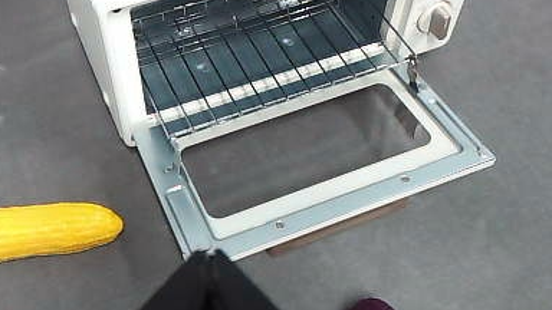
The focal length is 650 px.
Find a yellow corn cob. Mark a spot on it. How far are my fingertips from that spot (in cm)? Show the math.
Where the fingertips would meet: pixel (213, 296), depth ≈ 12.3 cm
Yellow corn cob: pixel (6, 233), depth ≈ 55.9 cm
Forward = object depth - fingertip depth = 55.9 - 12.3 = 43.6 cm
Right of the fingertips ≈ -17.3 cm
Down from the fingertips ≈ 5.0 cm
Total distance = √(forward² + right² + down²) = √(43.6² + (-17.3)² + 5.0²) = 47.2 cm
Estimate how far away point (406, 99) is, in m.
0.645
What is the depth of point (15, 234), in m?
0.560
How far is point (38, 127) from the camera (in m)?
0.682
